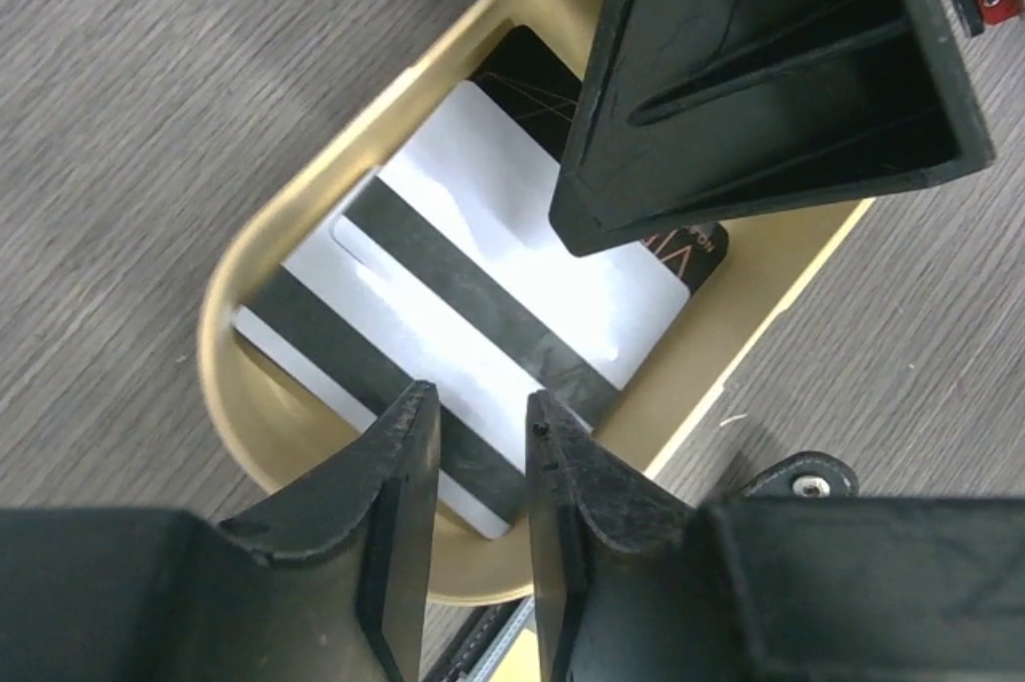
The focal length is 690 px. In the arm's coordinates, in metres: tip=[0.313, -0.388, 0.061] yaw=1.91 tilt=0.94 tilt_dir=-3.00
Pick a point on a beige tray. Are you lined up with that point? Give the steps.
Beige tray: pixel (284, 431)
Where the gripper would land, going straight down: (449, 389)
Offset right in the picture: about -0.041 m
Offset up in the picture: about -0.010 m
Picture right, in the arm's axes = (cos(yaw), sin(yaw)) = (cos(1.91), sin(1.91)) = (-0.333, 0.943)
Picture up, in the arm's axes = (-sin(yaw), cos(yaw)) = (-0.943, -0.333)
Move = offset right * picture right + offset up * picture up = -0.041 * (-0.333, 0.943) + (-0.010) * (-0.943, -0.333) = (0.023, -0.035) m
New position = tip + move = (0.313, -0.388) + (0.023, -0.035) = (0.336, -0.423) m
Length of the move = sqrt(0.023^2 + (-0.035)^2) = 0.042 m
Lined up (within 0.02 m)? 0.042 >= 0.02, so no
